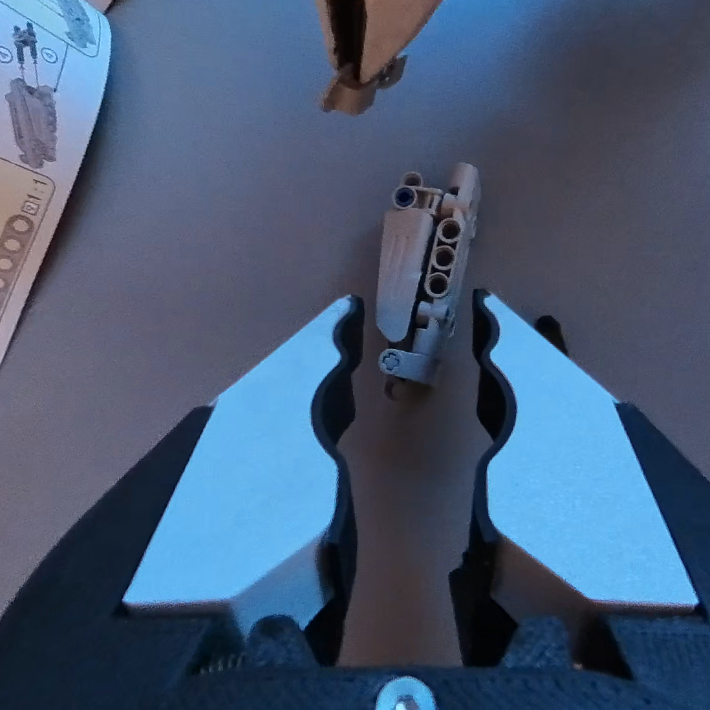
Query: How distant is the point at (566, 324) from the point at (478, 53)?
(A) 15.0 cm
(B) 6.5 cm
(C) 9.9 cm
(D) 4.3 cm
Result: C
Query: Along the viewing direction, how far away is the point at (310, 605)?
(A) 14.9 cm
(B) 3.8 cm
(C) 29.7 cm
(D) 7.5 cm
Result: D
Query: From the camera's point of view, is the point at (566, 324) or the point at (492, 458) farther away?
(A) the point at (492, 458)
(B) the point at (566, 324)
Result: B
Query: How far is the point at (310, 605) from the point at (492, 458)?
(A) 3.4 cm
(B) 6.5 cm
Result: A
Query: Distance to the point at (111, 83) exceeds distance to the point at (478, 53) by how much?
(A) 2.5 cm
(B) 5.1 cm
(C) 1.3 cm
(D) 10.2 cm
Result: B
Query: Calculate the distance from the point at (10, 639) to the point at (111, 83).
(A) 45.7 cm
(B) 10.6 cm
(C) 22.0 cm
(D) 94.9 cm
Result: C
